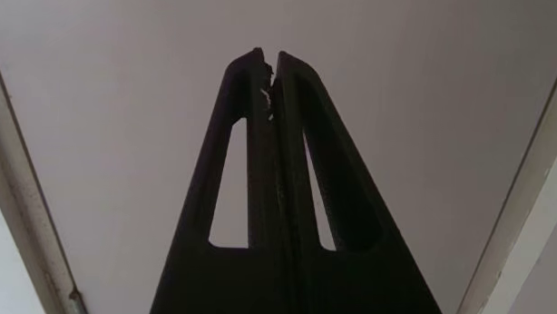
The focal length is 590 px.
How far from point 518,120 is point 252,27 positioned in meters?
0.275

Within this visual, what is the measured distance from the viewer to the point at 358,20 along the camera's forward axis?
489 millimetres

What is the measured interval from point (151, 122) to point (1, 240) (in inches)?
9.38

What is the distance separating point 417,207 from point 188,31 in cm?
33.4

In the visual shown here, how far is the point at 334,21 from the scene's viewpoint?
48.9cm

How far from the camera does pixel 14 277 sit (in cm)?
69.0

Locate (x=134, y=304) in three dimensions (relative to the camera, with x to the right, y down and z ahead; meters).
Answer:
(-0.193, 0.195, 0.796)

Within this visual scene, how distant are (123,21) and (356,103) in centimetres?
22.5

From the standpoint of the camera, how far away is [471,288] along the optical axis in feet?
2.618

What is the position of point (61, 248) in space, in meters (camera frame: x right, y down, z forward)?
(-0.260, 0.108, 0.696)

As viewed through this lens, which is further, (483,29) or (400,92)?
(400,92)

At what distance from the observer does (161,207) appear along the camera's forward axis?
0.649 meters

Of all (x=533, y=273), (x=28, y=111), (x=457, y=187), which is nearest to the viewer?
(x=28, y=111)

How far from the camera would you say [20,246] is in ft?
2.137

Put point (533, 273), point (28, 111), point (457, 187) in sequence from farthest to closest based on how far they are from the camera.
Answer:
1. point (533, 273)
2. point (457, 187)
3. point (28, 111)

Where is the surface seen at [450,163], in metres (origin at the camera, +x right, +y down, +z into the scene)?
(0.173, 0.005, 0.624)

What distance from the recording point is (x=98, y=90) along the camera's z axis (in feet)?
1.725

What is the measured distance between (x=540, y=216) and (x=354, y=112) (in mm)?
249

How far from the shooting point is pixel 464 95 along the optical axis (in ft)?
1.827

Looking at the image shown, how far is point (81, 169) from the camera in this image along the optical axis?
0.599 metres

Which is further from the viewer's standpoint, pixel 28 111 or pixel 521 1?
pixel 28 111

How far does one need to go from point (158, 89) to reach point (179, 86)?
0.77 inches

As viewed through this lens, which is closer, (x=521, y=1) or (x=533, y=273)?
(x=521, y=1)
